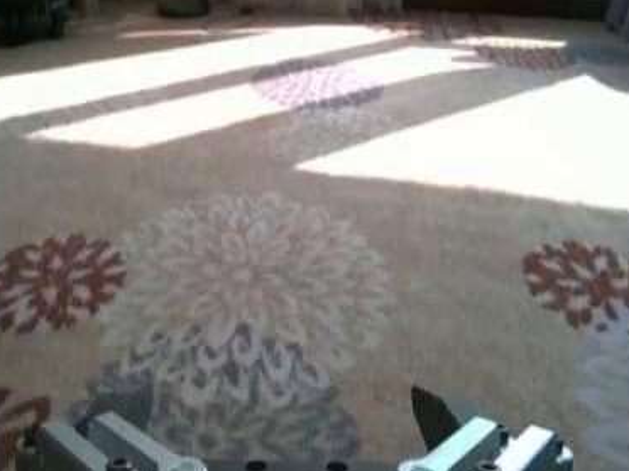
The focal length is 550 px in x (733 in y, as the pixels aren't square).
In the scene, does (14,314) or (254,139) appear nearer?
(14,314)

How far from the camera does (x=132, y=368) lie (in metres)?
0.66

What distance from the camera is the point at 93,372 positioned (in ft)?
2.13

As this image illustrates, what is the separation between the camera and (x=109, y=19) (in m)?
2.03

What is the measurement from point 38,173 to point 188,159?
11.75 inches

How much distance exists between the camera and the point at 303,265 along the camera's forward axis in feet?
2.79

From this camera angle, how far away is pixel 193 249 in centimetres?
86.6

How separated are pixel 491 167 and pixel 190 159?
61.2 centimetres

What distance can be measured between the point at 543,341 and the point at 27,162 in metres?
0.96

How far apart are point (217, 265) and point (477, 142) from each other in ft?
2.23

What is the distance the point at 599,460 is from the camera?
0.61m

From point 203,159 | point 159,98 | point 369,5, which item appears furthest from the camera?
point 369,5

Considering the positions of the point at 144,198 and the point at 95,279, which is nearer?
the point at 95,279

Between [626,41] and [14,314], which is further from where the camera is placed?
[626,41]

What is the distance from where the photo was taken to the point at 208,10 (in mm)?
2196

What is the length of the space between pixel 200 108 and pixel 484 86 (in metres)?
0.78

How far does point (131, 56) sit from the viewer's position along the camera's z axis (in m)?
1.66

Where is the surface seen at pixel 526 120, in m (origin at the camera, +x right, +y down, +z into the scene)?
(0.504, -0.209, 1.373)

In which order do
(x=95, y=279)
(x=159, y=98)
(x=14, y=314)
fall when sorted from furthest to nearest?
(x=159, y=98), (x=95, y=279), (x=14, y=314)

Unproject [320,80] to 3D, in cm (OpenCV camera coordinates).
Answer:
(1.3, -33.0, 155.0)

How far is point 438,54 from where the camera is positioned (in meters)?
1.79

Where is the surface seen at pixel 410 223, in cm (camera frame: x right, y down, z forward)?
(16.0, -1.6, 96.6)

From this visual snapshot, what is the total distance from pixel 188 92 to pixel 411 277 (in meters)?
0.83
